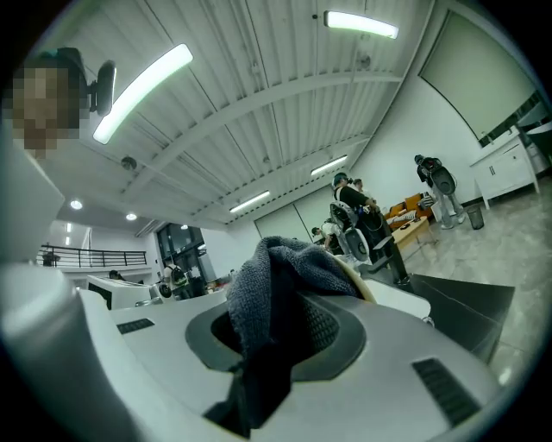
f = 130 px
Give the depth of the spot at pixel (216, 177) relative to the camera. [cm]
247

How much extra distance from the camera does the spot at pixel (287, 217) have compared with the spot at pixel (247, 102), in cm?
350

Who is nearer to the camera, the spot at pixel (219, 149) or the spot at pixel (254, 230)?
spot at pixel (219, 149)

